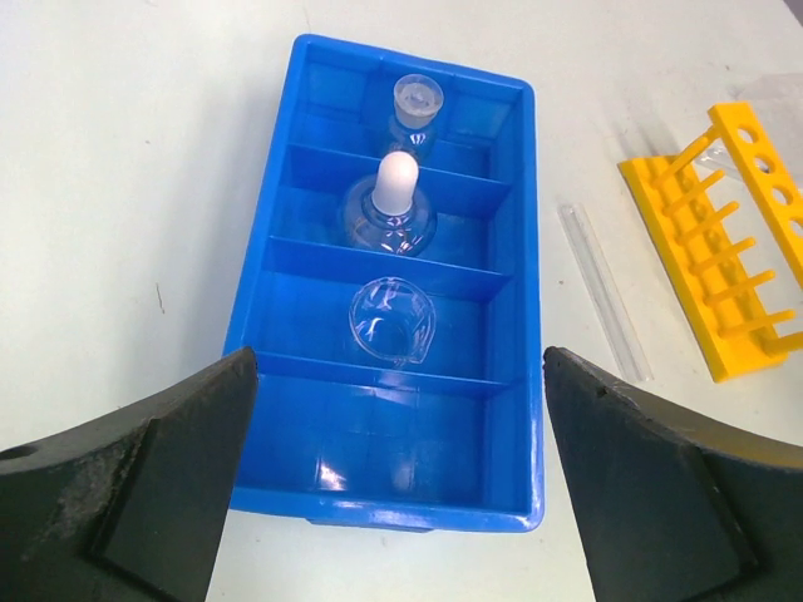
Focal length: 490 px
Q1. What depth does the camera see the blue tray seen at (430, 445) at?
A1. 14.5 inches

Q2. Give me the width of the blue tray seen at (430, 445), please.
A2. 7.8 inches

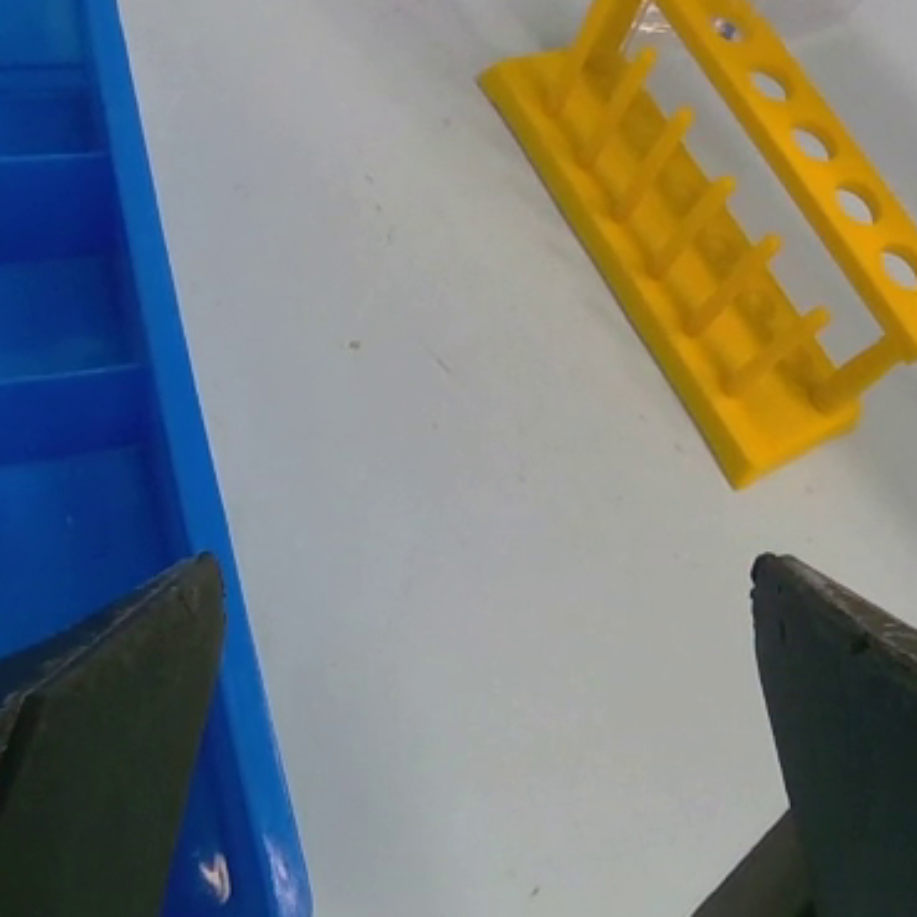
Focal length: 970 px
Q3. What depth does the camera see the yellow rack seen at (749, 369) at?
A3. 16.1 inches

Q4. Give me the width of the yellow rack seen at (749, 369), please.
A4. 4.5 inches

